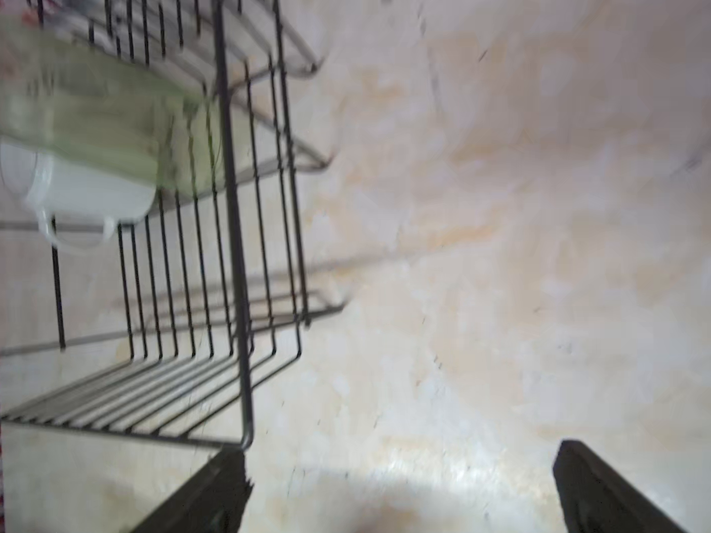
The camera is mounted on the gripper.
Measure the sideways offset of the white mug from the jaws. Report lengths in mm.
271 millimetres left.
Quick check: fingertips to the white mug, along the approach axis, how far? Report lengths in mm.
213 millimetres.
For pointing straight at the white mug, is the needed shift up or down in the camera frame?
Up.
